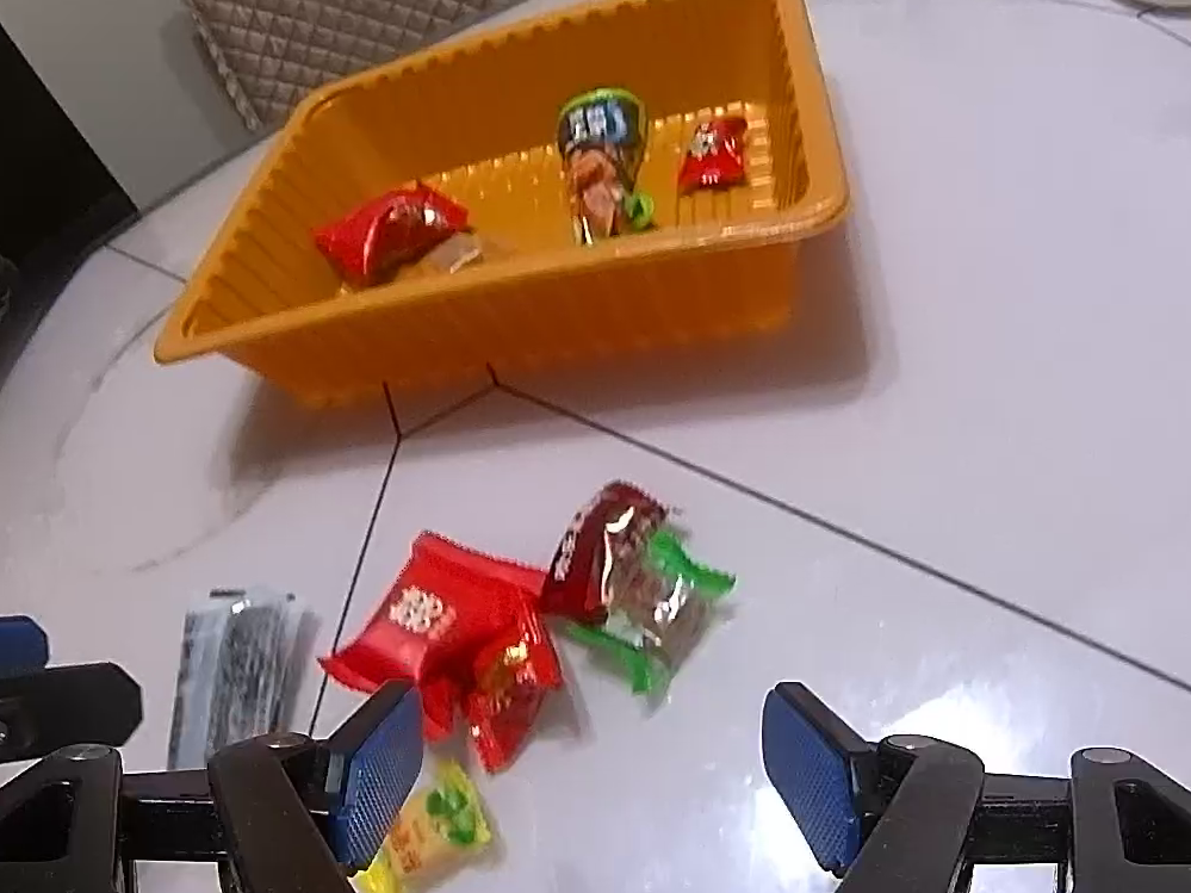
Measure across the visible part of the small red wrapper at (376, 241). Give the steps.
Physical size ≈ 6.6 cm
Opposite edges: (334, 264), (454, 200)
Size in the image = √((454 - 334)² + (264 - 200)²) = 136 px
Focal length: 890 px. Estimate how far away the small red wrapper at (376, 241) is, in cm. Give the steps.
Distance = focal length × physical size / size in the image = 890 × 6.6 / 136 = 43.2 cm
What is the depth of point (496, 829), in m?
0.248
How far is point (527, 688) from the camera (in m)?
0.249
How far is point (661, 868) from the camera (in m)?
0.226
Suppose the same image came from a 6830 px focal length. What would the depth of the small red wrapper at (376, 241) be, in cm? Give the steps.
Distance = focal length × physical size / size in the image = 6830 × 6.6 / 136 = 331.5 cm
